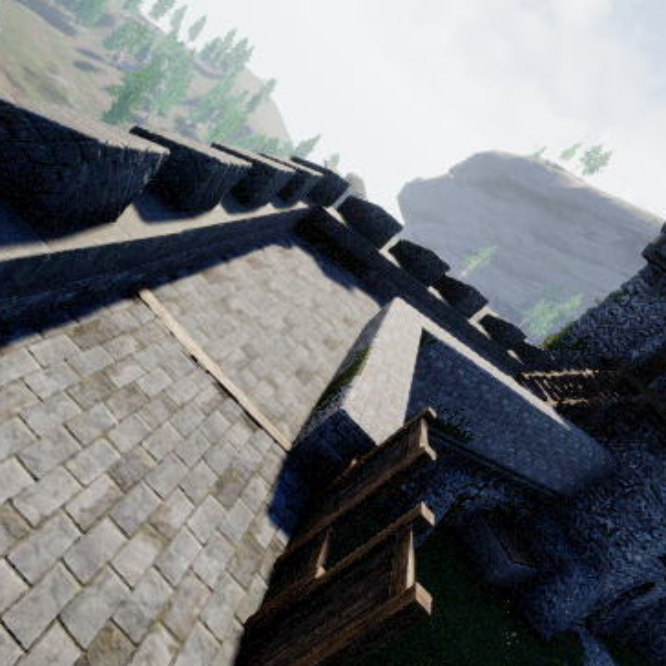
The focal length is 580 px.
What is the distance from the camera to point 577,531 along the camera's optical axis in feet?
89.2

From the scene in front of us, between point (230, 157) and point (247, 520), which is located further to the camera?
point (230, 157)

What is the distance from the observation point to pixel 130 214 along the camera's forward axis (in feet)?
21.0

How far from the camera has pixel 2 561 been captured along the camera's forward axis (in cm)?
377

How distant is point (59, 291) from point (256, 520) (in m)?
3.15

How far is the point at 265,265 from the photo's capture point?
12515 millimetres

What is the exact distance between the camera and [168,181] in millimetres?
7499

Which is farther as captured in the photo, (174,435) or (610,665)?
(610,665)

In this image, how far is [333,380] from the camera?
1052 centimetres

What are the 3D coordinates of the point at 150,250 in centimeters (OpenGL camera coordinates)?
(-223, 100, -679)

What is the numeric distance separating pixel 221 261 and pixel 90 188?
226 inches

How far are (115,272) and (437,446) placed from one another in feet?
50.9

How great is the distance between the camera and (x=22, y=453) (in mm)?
4442

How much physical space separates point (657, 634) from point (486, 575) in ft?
58.8

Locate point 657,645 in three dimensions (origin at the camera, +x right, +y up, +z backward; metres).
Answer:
(17.93, -17.44, -36.16)

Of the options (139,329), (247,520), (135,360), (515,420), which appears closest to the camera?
(247,520)

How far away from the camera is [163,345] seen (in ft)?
23.4

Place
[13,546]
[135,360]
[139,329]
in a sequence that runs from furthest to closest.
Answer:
[139,329] → [135,360] → [13,546]

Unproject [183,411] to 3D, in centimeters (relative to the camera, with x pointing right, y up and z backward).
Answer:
(-173, -88, -653)

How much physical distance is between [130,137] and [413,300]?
1595 cm

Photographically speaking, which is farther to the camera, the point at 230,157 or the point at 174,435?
the point at 230,157

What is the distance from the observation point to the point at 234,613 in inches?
200

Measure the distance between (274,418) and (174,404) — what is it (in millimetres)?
1876
